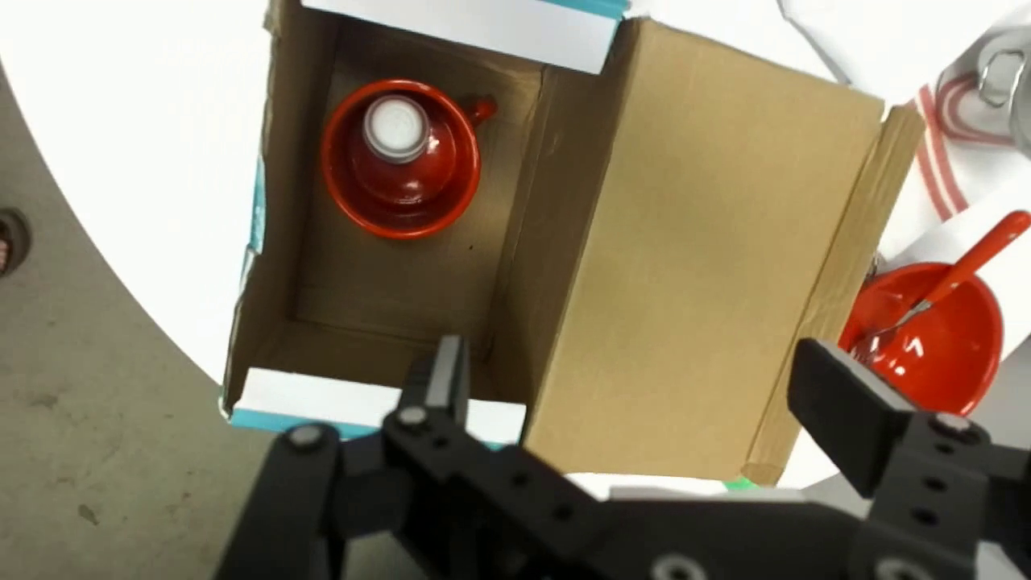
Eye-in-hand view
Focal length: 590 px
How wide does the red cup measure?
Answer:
About 9.3 cm.
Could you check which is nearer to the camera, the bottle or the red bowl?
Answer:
The bottle.
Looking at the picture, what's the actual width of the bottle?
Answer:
About 3.9 cm.
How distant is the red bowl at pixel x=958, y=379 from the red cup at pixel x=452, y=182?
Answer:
About 45.5 cm.
